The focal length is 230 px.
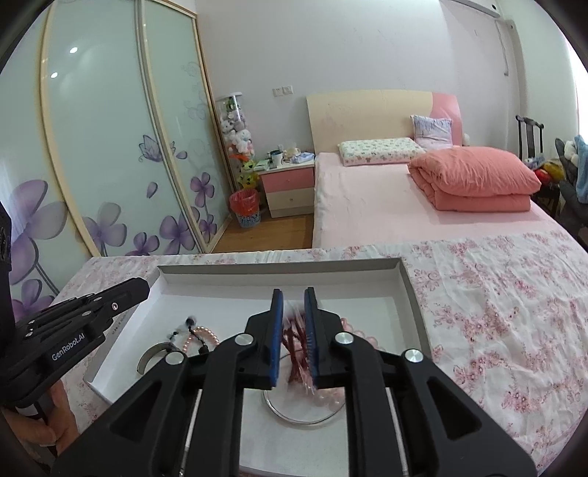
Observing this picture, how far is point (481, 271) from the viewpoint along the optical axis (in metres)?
0.215

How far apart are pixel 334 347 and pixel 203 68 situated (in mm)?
2402

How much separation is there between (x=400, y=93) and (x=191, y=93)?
1.809 metres

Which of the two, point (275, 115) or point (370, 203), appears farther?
point (275, 115)

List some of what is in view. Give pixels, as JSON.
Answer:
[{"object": "floral cloth", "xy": [495, 312]}, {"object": "silver ring", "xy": [279, 410]}, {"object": "red bead string", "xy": [296, 352]}]

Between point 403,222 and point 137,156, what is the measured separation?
144.2 cm

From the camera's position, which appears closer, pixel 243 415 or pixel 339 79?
pixel 243 415

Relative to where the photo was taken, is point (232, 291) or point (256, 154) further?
point (256, 154)

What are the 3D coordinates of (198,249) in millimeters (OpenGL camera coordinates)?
(-724, -83, -1629)

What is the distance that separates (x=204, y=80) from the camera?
162.9 centimetres

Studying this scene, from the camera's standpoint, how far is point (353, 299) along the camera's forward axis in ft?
0.758

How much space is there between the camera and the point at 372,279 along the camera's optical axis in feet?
0.775

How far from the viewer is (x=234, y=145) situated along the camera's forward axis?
1.855 m

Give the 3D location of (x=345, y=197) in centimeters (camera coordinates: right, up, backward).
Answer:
(27.0, 21.2, -115.3)

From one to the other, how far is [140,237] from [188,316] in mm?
1098

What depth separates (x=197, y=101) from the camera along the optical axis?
5.201ft

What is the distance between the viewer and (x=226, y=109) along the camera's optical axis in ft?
5.646

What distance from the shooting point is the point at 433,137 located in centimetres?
155.4
